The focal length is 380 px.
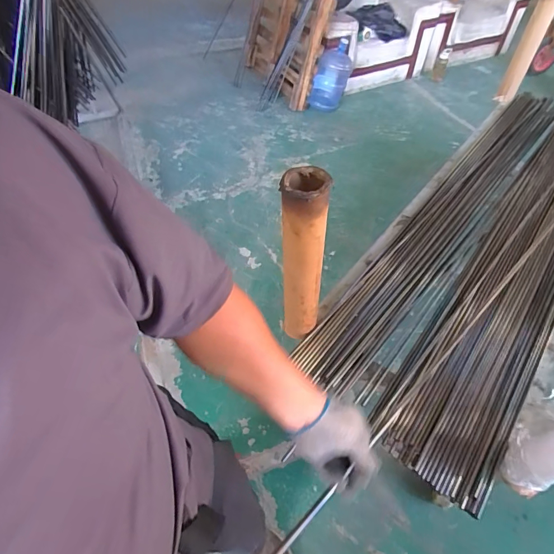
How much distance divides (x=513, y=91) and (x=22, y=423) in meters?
2.359

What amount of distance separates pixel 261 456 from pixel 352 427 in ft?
3.400

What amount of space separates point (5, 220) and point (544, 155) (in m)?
2.163

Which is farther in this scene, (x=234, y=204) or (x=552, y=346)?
(x=234, y=204)

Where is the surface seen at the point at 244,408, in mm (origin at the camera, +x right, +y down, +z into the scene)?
(-127, 512, 1457)

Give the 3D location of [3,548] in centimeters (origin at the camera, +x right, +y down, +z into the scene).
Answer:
(-12.6, 12.5, 17.3)

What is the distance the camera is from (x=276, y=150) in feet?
8.481

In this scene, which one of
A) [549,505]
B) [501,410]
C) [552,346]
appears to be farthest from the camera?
[549,505]

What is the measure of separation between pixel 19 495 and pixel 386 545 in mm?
1390

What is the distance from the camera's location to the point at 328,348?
40.76 inches

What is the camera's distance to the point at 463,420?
3.067ft

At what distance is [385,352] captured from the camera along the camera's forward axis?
42.00 inches

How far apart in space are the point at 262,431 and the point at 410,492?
56.5 centimetres

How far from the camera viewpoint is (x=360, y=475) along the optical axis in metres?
0.518

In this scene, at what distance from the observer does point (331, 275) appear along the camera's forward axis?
189.6 centimetres

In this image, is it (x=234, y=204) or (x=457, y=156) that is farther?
(x=234, y=204)

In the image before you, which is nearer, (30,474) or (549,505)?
(30,474)

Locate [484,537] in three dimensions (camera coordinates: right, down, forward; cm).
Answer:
(70.6, 88.7, 127.8)

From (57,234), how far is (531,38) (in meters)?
2.244

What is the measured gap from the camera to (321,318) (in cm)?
110.7

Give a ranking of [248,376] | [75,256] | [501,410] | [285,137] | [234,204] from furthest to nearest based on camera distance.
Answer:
[285,137] > [234,204] > [501,410] > [248,376] > [75,256]

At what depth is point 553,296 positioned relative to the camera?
3.862ft

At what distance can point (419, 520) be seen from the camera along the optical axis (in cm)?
125.8
